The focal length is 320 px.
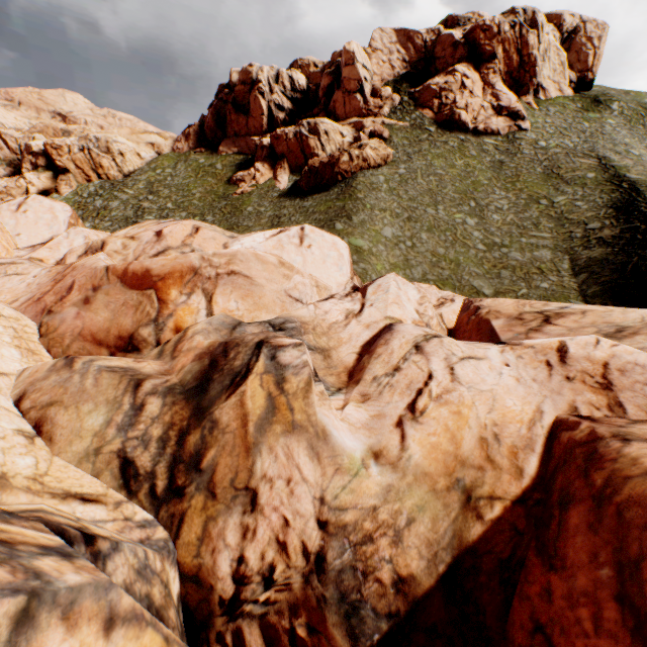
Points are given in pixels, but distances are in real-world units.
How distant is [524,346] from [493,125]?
1838 inches

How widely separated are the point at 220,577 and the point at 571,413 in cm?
750

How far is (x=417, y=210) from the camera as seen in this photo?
1303 inches

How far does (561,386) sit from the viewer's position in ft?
24.3

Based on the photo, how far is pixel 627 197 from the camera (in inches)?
1177

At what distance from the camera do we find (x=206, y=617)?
534cm

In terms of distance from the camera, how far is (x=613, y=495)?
4.57 meters

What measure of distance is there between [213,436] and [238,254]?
5.43 m

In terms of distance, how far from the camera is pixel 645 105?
5078cm

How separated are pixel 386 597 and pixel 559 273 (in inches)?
1161

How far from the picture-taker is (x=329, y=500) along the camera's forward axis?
578 cm

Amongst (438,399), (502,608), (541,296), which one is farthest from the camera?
(541,296)

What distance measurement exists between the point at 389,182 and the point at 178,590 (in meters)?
37.4

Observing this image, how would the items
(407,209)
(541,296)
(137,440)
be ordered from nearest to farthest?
(137,440), (541,296), (407,209)

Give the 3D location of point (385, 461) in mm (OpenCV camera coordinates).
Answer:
(1241, 2754, 6457)

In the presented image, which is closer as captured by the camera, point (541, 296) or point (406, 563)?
point (406, 563)

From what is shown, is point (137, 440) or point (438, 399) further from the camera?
point (438, 399)

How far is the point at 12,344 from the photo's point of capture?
806 centimetres

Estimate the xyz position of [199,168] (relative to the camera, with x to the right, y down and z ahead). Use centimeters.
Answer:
(-1833, -2297, 4788)

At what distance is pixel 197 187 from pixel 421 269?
33.4 metres

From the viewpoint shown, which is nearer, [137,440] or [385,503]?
[385,503]

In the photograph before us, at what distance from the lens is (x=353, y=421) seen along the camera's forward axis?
22.9 feet

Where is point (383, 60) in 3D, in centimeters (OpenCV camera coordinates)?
(915, -4004, 4919)
